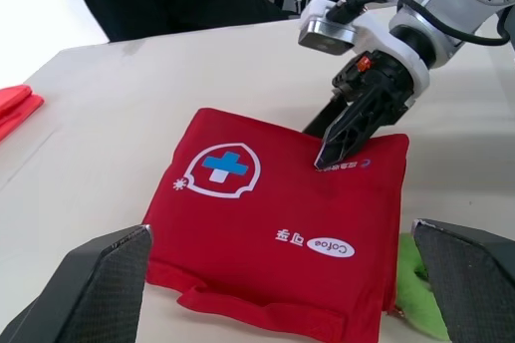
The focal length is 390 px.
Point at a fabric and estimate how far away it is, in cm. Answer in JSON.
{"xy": [271, 242], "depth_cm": 25.7}
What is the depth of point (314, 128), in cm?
34.5
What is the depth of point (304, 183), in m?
0.29
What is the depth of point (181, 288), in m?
0.26
